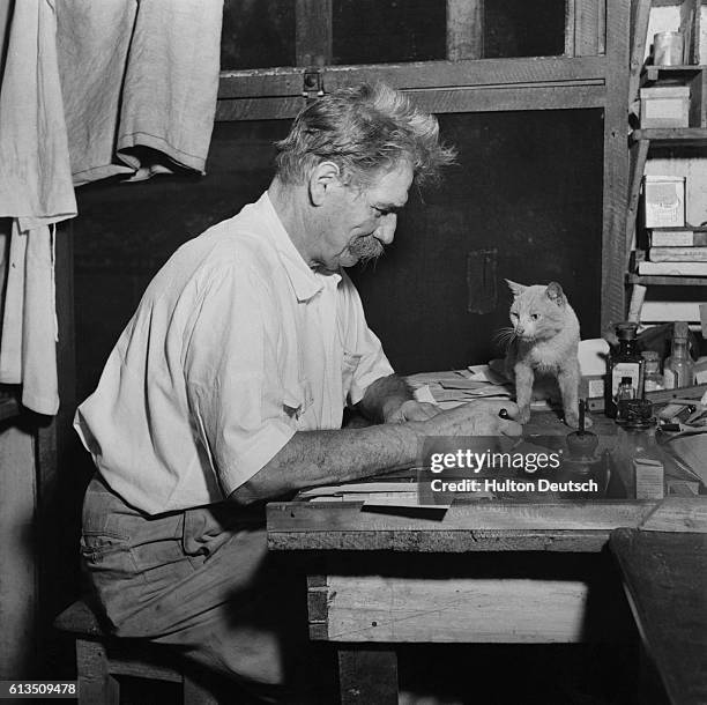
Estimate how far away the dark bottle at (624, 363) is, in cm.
245.7
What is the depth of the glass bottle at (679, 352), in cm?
275.4
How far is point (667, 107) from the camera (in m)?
3.166
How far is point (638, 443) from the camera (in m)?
1.826
